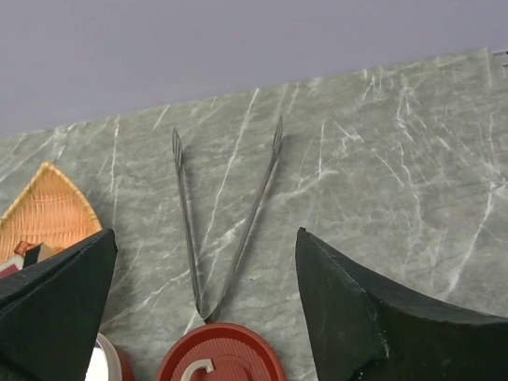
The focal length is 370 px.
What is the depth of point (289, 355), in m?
0.325
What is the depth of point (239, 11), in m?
0.500
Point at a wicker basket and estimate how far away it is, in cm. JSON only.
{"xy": [50, 214], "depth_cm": 47.4}
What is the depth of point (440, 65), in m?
0.512
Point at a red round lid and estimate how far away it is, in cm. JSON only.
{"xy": [220, 373], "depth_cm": 31.7}
